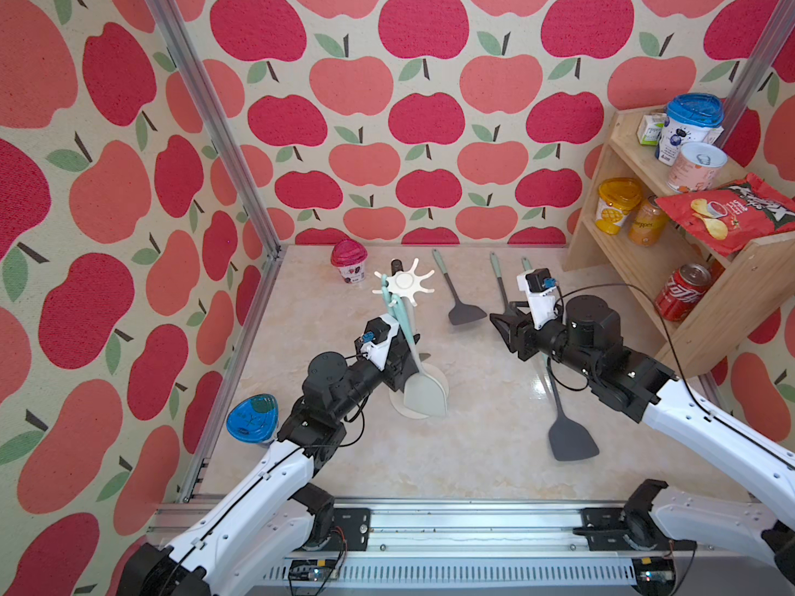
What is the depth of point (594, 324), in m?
0.53
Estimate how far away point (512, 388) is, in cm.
94.7
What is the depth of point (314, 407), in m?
0.61
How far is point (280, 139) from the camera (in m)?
1.00
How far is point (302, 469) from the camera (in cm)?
54.7
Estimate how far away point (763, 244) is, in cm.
57.0
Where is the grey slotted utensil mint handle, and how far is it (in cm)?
(568, 440), 88.3 cm
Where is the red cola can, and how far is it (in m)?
(679, 295), 0.739 m
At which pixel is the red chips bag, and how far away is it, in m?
(723, 221), 0.633 m
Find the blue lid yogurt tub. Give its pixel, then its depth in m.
(689, 118), 0.706 m
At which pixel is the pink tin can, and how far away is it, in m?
(694, 167), 0.680 m
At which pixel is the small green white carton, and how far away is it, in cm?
(651, 125), 79.5 cm
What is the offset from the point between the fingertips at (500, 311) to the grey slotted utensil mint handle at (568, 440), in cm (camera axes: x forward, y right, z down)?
14.8, 17.1, 29.7
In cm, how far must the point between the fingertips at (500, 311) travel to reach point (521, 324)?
8.9
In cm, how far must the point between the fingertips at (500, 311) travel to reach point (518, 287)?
10.3
